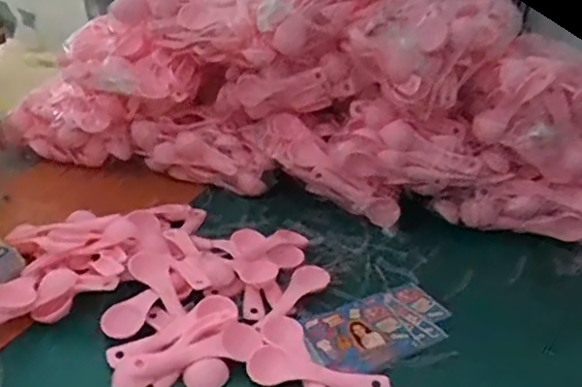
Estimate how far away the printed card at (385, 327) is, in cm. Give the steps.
Opposite edges: (313, 356), (449, 310)
Real size ≈ 13.1 cm
Apparent size = √((449 - 313)² + (356 - 310)²) = 144 px
Focal length ≈ 620 px
Distance from the camera = focal length × real size / apparent size = 620 × 13.1 / 144 = 56.4 cm
